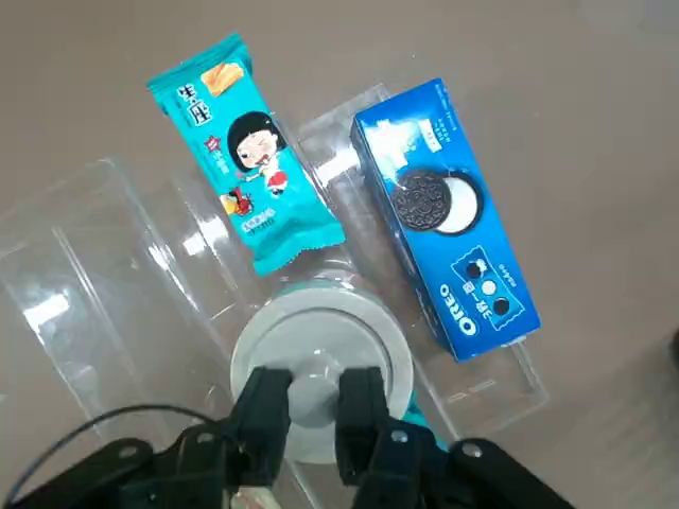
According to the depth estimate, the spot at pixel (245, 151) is 21.4 centimeters from the camera.
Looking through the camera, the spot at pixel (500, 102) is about 34.2 centimeters away.
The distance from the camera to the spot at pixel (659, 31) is 34.2 centimeters.
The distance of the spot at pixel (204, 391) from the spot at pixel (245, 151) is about 22.8 centimeters.
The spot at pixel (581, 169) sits 34.8 centimeters from the camera.
